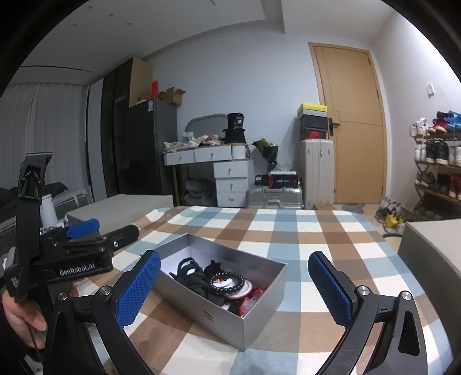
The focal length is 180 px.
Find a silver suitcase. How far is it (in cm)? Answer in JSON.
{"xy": [260, 197], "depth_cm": 146.1}
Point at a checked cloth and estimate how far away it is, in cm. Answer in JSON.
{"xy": [301, 333], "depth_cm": 15.0}
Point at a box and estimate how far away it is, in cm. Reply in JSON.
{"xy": [234, 330], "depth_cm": 13.4}
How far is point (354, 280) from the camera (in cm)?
21.5
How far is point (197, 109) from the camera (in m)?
2.094
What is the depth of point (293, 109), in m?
1.808
